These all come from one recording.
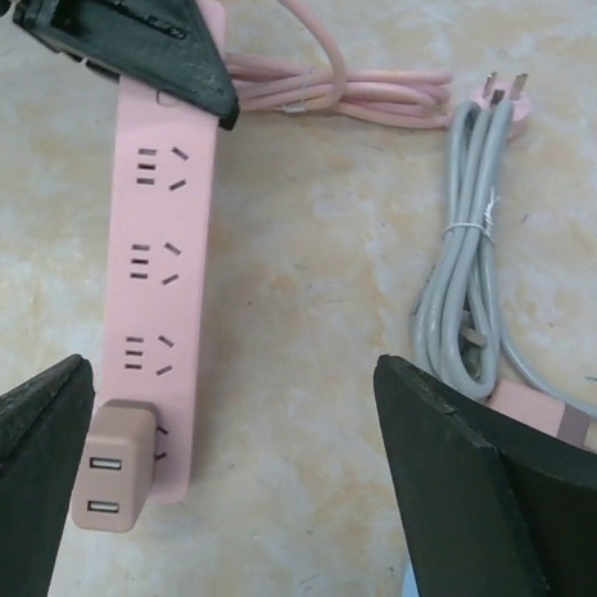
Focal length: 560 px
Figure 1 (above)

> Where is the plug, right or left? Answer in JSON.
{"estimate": "right"}
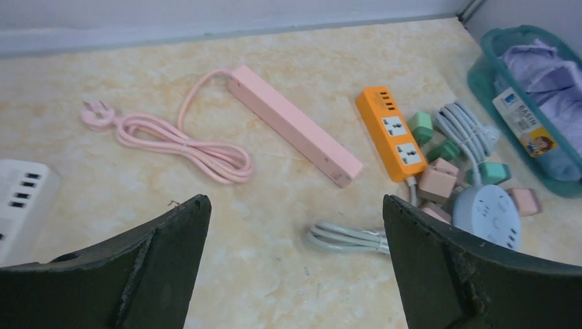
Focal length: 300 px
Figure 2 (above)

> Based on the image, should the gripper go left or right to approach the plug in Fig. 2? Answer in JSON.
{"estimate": "right"}
